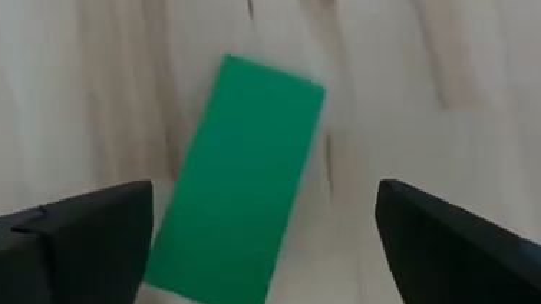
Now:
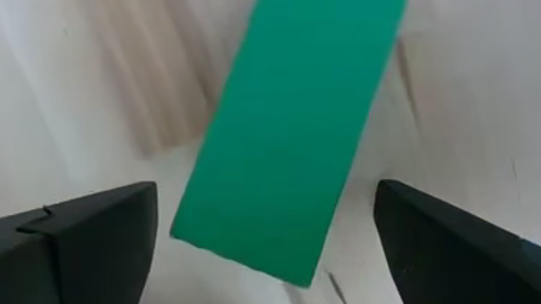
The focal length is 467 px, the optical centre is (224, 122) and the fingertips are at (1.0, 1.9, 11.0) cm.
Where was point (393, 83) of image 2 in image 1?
[318, 164]
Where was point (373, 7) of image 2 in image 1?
[301, 98]
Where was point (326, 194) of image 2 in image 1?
[270, 240]
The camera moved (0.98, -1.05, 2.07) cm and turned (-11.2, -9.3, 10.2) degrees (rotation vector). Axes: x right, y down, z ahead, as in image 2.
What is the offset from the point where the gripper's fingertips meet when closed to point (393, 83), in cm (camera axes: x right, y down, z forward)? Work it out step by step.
Same point in image 1: (318, 164)
Lens distortion: small
Corrected for the turn = (318, 164) rotated by (11.2, 9.3, -10.2) degrees = (399, 47)
Parallax in y = 47 - 83 = -36 px
Pixels from centre = 47 - 122 = -75 px
Depth = (focal length · move down - pixels from centre · move ahead) / parallax = (467 · (-1.05) - (-75) · 2.07) / (-36) = (-490.35 - (-155.25)) / (-36) = -335.1 / (-36) = 9.3 cm
Right of the camera = (x - centre x) · depth / focal length = (393 - 224) · 9.3 / 467 = 3.4 cm
Down from the camera = (y - centre y) · depth / focal length = (83 - 122) · 9.3 / 467 = -0.8 cm
From the fingertips = (right, down, depth) - fingertips = (3.4, -0.8, 9.3) - (1.0, 1.9, 11.0) = (2.4, -2.7, -1.7) cm
Between the fingers? no
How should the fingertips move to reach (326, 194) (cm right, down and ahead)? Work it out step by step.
Same point in image 1: (270, 240)
Lens distortion: small
Corrected for the turn = (270, 240) rotated by (11.2, 9.3, -10.2) degrees = (358, 132)
Parallax in y = 132 - 194 = -62 px
Pixels from centre = 132 - 122 = 10 px
Depth = (focal length · move down - pixels from centre · move ahead) / parallax = (467 · (-1.05) - 10 · 2.07) / (-62) = (-490.35 - 20.7) / (-62) = -511.05 / (-62) = 8.2 cm
Right of the camera = (x - centre x) · depth / focal length = (326 - 224) · 8.2 / 467 = 1.8 cm
Down from the camera = (y - centre y) · depth / focal length = (194 - 122) · 8.2 / 467 = 1.3 cm
From the fingertips = (right, down, depth) - fingertips = (1.8, 1.3, 8.2) - (1.0, 1.9, 11.0) = (0.8, -0.6, -2.8) cm
Between the fingers? maybe
